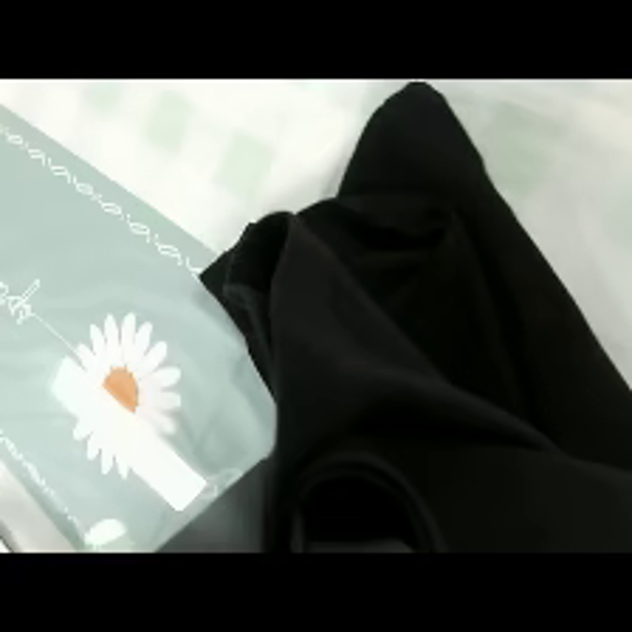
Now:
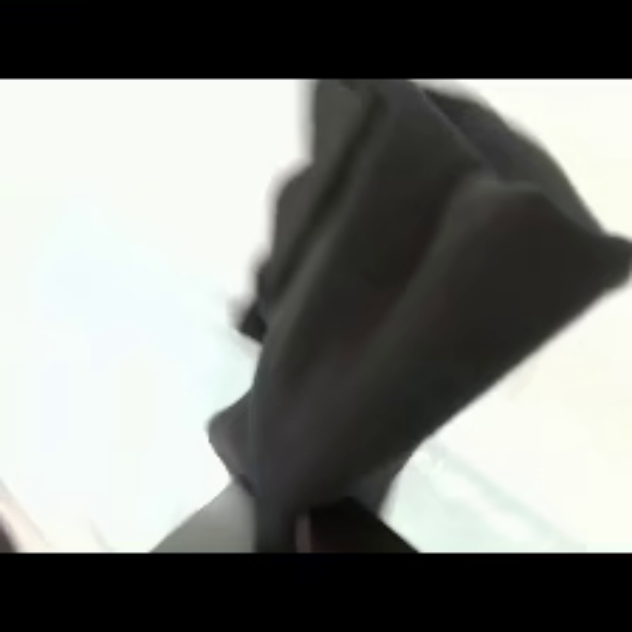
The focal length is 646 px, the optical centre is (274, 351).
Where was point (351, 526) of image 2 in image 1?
on the gripper
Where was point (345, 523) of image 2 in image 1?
on the gripper
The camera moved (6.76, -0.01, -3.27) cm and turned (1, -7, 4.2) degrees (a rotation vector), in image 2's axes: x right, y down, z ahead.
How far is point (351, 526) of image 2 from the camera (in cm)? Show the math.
In image 1: it moves with the camera, so can't triangulate
Depth by eye ≈ 14.2 cm
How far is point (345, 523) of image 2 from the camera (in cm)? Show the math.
In image 1: it moves with the camera, so can't triangulate
Depth by eye ≈ 14.3 cm
